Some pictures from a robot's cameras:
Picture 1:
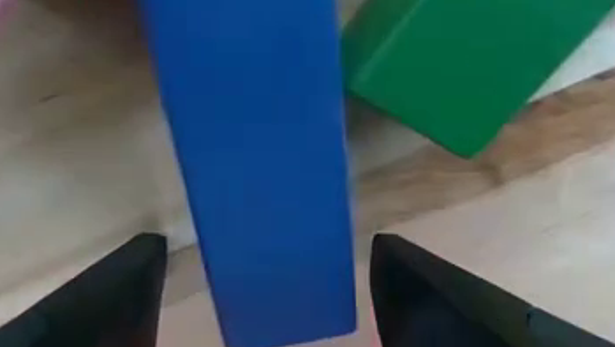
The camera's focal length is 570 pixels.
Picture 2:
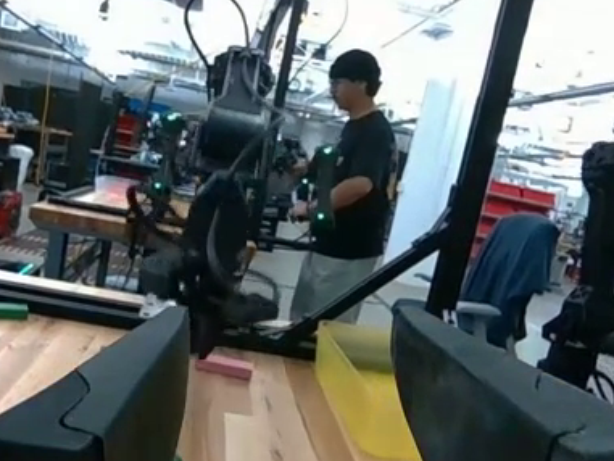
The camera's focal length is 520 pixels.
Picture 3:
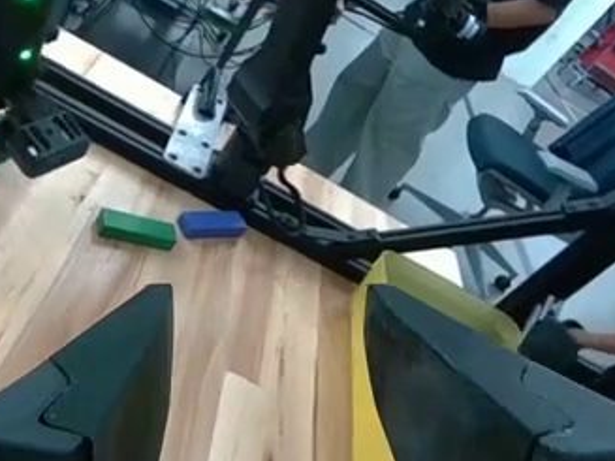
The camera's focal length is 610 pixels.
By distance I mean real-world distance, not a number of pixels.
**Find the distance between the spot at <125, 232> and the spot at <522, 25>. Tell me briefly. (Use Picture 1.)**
Somewhere around 7.0 centimeters.

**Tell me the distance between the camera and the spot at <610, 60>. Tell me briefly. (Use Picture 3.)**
513.8 centimeters from the camera.

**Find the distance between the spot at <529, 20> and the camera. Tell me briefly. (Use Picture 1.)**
7.5 centimeters, roughly.

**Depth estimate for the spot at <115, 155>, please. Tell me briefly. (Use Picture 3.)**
About 63.0 centimeters from the camera.

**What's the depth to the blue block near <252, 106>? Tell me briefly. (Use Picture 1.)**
7.3 centimeters from the camera.

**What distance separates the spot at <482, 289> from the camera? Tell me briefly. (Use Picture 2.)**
That's 273.2 centimeters.

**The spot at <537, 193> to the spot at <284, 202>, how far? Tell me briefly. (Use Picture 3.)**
Estimated: 179.4 centimeters.

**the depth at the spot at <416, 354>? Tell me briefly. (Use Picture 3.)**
8.9 centimeters from the camera.

